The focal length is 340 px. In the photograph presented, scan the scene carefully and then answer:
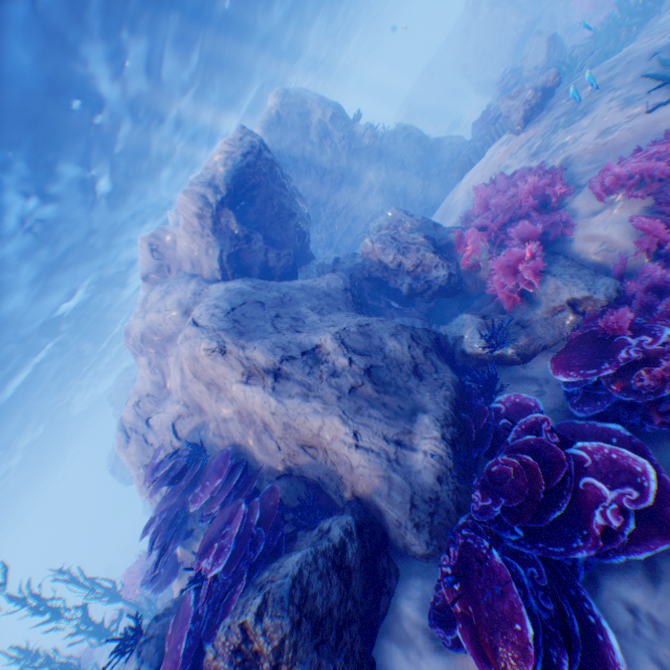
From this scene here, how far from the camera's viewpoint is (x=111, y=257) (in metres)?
17.9

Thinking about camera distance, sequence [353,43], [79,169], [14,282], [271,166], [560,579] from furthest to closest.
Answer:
1. [353,43]
2. [14,282]
3. [79,169]
4. [271,166]
5. [560,579]

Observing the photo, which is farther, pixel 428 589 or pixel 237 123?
pixel 237 123

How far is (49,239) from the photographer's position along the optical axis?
12477 mm

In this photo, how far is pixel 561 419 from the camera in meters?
4.33

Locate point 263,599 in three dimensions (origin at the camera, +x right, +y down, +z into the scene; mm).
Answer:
(-674, 2484, 3148)

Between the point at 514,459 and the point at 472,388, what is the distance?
190 centimetres

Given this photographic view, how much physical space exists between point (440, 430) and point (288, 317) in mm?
3400

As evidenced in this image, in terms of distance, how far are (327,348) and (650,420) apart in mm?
4025

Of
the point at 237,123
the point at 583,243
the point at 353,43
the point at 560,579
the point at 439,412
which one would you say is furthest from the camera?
the point at 353,43

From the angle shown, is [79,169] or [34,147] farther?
[79,169]

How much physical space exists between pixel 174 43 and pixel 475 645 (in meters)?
16.6

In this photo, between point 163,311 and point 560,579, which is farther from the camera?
point 163,311

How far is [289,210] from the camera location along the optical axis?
9.74m

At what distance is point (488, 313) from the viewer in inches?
242

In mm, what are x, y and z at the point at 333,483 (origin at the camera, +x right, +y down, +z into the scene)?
(-23, 2138, 4836)

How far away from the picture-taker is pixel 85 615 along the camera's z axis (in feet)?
31.8

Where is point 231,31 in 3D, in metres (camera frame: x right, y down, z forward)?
(-4.31, -12.68, 14.02)

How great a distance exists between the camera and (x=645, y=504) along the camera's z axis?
2.59 meters

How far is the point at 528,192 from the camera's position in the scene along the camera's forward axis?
671cm

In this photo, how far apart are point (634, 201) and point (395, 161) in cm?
1278

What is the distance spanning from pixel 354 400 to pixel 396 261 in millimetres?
4071

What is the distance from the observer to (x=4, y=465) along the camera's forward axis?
25.2 metres
